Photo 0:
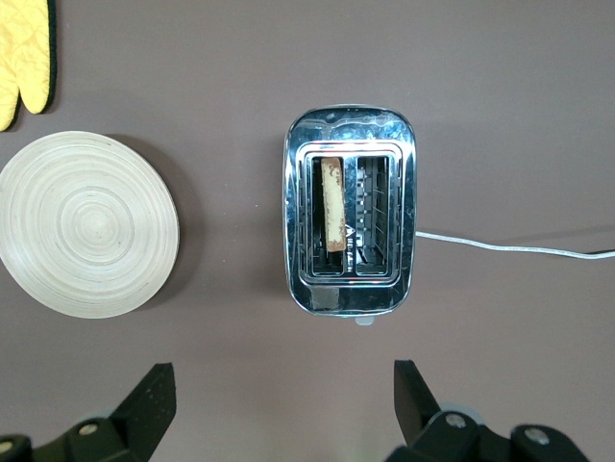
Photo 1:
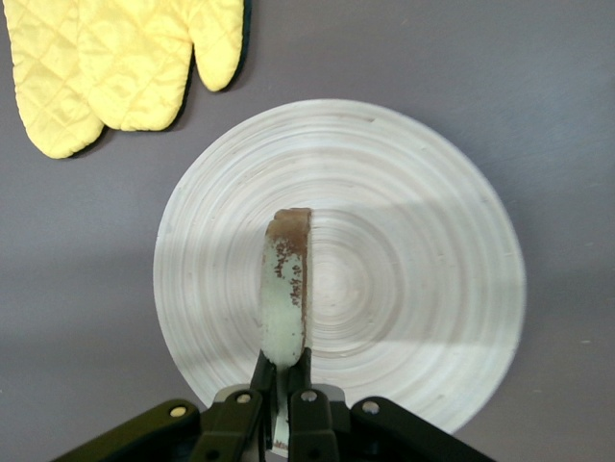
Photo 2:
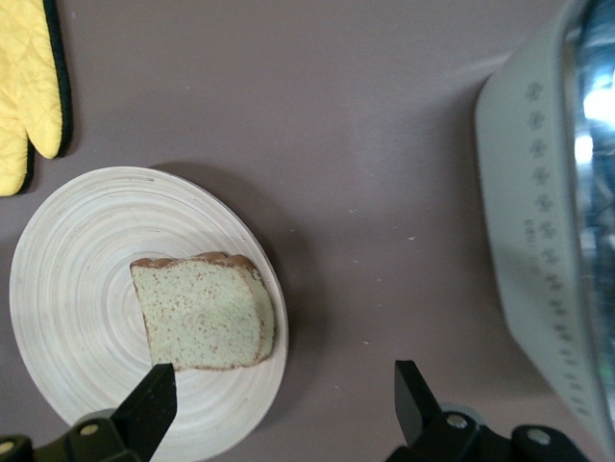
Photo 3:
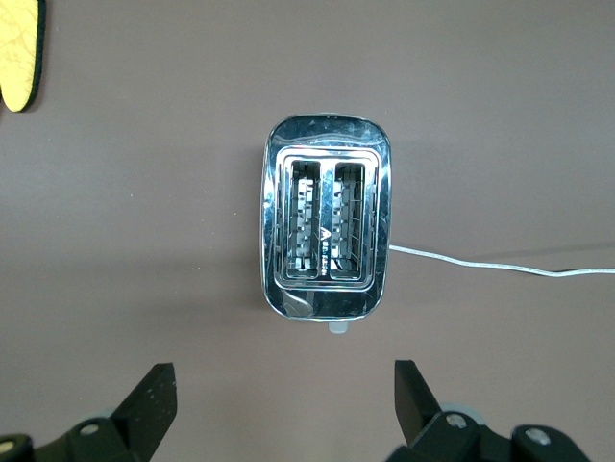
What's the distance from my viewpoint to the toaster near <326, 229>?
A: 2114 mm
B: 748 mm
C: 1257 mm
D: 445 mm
D

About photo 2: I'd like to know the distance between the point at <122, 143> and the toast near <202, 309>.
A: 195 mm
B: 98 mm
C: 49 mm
A

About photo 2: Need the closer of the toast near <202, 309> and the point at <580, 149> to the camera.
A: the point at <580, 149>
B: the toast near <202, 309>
A

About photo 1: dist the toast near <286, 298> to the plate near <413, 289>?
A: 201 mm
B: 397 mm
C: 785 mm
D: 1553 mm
A

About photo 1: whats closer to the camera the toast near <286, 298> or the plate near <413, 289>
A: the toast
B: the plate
A

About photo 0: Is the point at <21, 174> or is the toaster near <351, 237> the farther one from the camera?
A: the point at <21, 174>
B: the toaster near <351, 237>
A

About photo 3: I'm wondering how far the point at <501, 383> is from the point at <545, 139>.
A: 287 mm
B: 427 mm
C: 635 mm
B

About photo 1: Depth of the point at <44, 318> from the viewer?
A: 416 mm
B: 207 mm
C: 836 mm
A

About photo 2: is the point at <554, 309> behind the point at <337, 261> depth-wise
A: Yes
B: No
B

